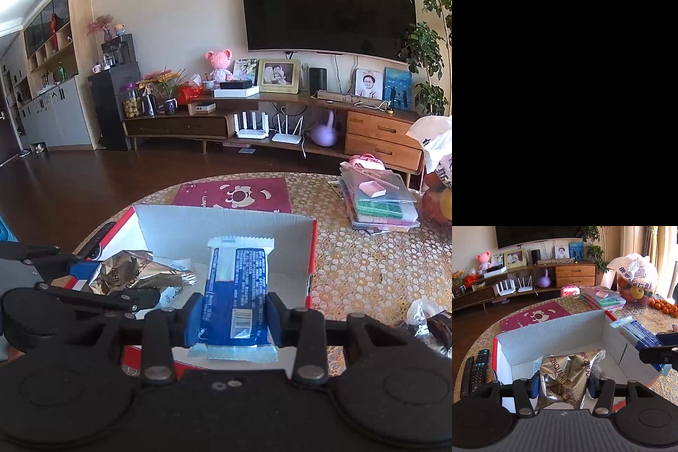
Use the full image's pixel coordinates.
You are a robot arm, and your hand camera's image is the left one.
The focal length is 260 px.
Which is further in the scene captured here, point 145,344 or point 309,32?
point 309,32

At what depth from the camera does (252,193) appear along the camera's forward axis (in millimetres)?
551

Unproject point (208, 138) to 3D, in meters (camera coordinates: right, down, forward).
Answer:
(-0.142, -0.682, 1.929)

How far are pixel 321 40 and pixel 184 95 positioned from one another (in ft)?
3.750

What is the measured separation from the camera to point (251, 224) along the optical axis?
34.8cm

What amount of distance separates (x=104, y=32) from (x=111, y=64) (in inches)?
20.03

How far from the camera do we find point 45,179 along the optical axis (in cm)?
244.6

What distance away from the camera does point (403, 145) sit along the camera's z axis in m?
1.226

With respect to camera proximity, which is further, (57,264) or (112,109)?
(112,109)

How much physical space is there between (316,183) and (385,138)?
107.5 cm

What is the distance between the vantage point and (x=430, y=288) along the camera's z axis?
1.030 ft

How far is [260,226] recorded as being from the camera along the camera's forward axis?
34.4cm

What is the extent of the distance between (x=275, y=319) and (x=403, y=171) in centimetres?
165.5

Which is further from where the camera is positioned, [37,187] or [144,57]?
[37,187]

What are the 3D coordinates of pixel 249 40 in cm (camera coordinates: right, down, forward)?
(15.7, -137.7, 155.2)

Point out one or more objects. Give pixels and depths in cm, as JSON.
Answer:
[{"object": "box", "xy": [227, 222], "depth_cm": 35.9}, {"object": "maroon mat", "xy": [238, 194], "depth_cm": 55.2}, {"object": "blue-and-white snack packet", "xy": [238, 289], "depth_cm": 14.8}]

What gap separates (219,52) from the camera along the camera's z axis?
1736 mm

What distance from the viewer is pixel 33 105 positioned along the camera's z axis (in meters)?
2.957
